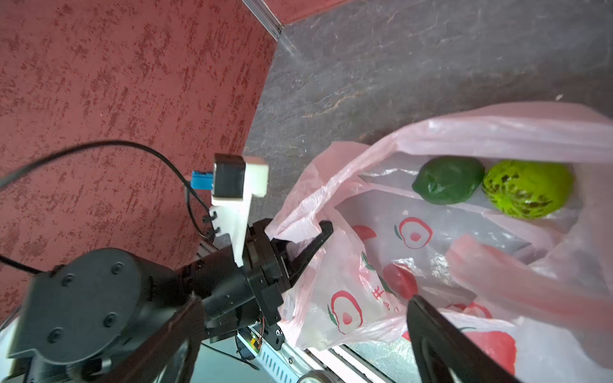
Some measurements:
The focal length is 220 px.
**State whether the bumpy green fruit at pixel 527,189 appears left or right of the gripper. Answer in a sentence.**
With the gripper as reference, the bumpy green fruit at pixel 527,189 sits to the right.

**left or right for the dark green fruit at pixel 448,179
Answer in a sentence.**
From the hand's current position, the dark green fruit at pixel 448,179 is to the right.

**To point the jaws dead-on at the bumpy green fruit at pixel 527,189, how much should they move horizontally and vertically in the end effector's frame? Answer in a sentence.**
Aligning the claw with the bumpy green fruit at pixel 527,189 in the gripper frame takes 0.247 metres right and 0.021 metres down.

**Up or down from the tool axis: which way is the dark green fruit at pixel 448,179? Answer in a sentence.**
In the gripper frame, pointing straight at the dark green fruit at pixel 448,179 requires the gripper to move down.

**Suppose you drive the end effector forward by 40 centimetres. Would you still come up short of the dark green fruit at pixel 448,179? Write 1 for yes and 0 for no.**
0

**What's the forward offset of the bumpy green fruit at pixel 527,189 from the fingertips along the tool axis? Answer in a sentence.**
For the fingertips to be even with the bumpy green fruit at pixel 527,189, the arm must advance 0.143 metres.

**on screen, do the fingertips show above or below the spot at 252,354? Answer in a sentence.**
In the photo, the fingertips are above the spot at 252,354.

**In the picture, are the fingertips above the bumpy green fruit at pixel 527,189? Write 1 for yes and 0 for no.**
0.

